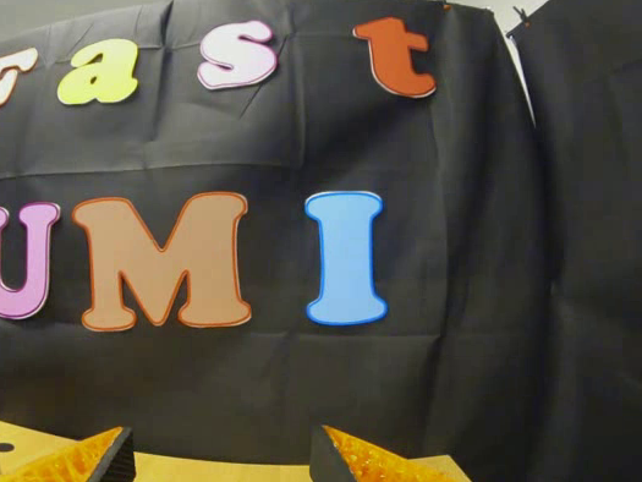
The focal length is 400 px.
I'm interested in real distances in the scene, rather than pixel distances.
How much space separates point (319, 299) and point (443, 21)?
1033 millimetres

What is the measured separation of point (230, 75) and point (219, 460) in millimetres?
1009

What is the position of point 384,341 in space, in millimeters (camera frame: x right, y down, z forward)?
(135, 222, 781)

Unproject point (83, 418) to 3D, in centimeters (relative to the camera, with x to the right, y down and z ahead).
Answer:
(-50.7, 44.2, 68.7)

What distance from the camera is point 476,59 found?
996 mm

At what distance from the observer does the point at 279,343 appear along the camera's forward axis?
76.1cm

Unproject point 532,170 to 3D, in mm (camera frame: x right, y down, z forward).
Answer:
(550, -214, 916)

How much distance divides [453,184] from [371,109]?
0.265m

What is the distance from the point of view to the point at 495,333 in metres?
0.811

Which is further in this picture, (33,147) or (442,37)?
(442,37)

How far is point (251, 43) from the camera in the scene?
3.053 ft

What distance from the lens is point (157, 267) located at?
0.746m

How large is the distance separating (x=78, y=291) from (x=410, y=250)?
0.701m

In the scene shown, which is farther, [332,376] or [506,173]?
[506,173]

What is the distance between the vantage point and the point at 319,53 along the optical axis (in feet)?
3.062

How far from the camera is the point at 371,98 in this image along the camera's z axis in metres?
0.909

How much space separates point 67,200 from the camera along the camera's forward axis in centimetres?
75.6

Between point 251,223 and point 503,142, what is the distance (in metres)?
0.672

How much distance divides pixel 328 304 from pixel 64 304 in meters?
0.558

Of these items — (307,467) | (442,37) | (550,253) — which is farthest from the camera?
(442,37)

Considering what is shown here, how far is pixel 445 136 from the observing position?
0.906 m

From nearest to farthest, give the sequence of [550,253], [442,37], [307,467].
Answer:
1. [307,467]
2. [550,253]
3. [442,37]

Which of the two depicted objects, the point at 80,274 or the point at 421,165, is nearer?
the point at 80,274
